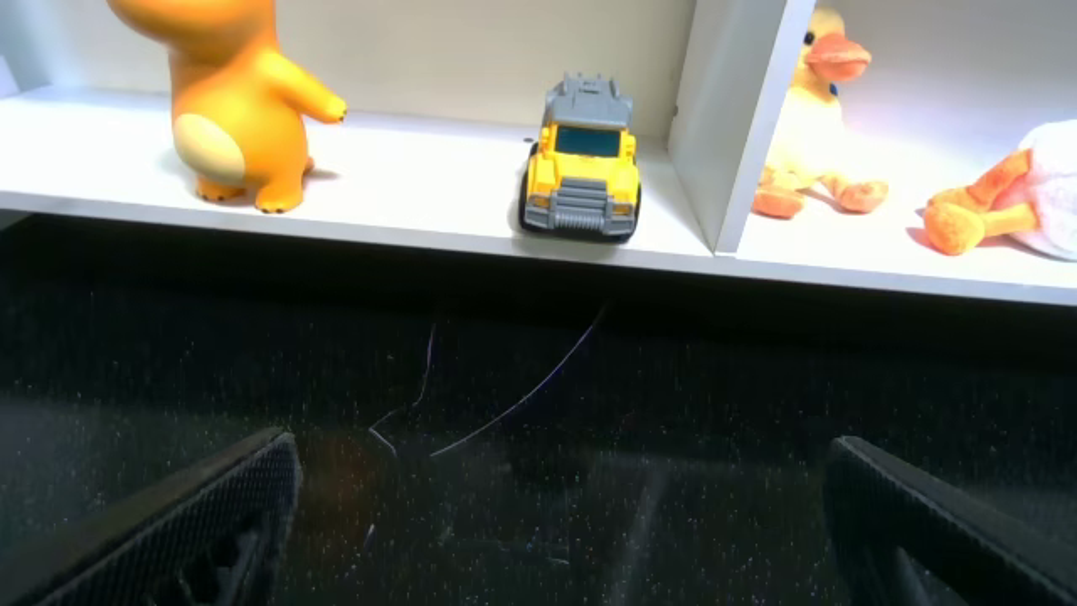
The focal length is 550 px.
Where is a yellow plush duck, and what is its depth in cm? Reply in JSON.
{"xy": [805, 159], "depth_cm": 33.6}
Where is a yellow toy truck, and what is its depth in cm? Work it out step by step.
Location: (581, 191)
Edge pixels: (532, 149), (634, 162)
Span in pixels = sqrt((634 - 532)^2 + (162 - 149)^2) = 103 px
Physical span: about 5.3 cm
Depth = focal length * physical span / span in pixels = 550 * 5.3 / 103 = 28.3 cm
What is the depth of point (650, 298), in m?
0.424
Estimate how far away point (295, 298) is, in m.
0.394
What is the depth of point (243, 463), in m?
0.084
